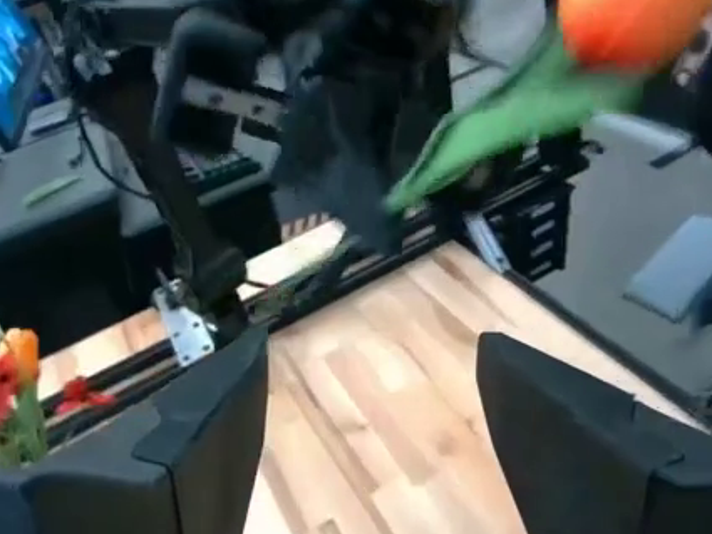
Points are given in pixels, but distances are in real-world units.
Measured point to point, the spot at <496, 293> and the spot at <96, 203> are 657 mm apart.
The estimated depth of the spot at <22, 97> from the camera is 924 mm.
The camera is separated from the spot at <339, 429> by 631 mm.
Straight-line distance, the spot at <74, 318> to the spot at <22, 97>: 410 mm.
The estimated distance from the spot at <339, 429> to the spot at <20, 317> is 675 mm.
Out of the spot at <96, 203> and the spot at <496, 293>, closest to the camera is the spot at <496, 293>.
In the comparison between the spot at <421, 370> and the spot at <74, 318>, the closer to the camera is the spot at <421, 370>.
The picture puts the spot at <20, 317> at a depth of 948 mm.
